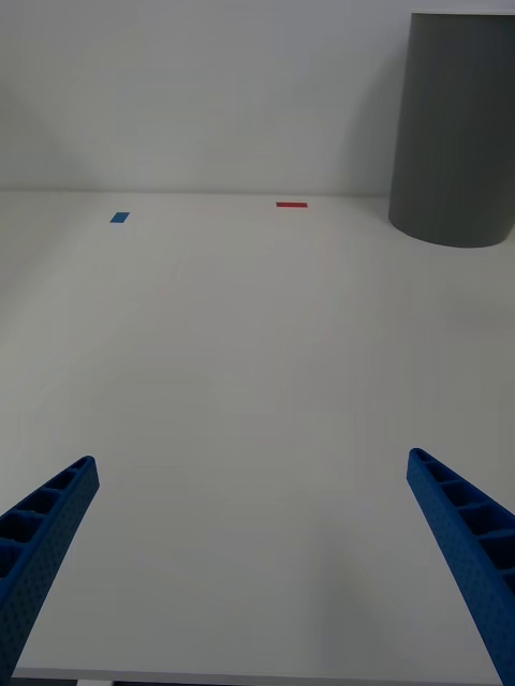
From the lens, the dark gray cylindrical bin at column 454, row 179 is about 18.5 in away.
